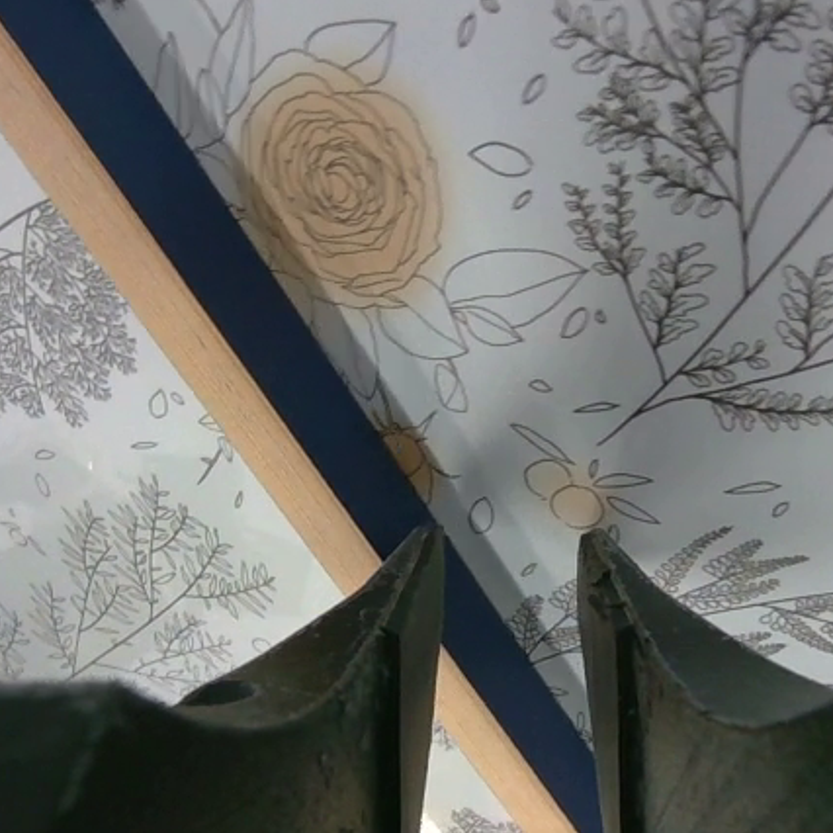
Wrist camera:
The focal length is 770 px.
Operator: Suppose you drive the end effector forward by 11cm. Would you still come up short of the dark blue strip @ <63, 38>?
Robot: No.
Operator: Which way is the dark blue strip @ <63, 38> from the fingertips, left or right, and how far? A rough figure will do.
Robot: Left 7cm.
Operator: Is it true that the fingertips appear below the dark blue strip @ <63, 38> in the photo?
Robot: Yes.
